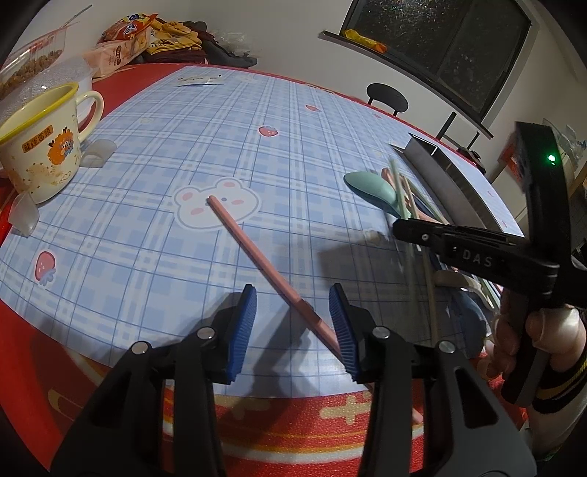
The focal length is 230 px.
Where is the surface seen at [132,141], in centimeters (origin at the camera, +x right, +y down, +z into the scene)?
(-17.5, -10.3, 18.4)

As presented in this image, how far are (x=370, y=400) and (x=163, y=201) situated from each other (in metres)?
0.201

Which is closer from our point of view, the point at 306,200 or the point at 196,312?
the point at 196,312

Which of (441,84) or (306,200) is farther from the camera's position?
(441,84)

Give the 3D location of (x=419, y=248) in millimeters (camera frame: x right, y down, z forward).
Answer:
(130, 13, 209)

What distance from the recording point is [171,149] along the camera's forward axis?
0.191 meters

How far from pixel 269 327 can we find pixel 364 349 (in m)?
0.069

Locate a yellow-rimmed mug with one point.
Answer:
[37, 147]

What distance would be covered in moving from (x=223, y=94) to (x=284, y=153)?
0.192 meters

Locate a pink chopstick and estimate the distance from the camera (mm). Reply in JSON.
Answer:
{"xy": [264, 261], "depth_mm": 147}

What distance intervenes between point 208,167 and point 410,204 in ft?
0.716

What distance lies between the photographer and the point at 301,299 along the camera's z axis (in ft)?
0.453

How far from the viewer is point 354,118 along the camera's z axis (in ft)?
1.330

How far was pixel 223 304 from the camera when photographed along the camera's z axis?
12.3cm

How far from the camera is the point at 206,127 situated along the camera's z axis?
0.762ft

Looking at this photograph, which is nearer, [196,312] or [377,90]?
[196,312]

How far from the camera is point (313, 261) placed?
6.33 inches

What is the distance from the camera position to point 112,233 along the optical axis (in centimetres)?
12.3

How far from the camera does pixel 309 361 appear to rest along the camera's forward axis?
116 mm
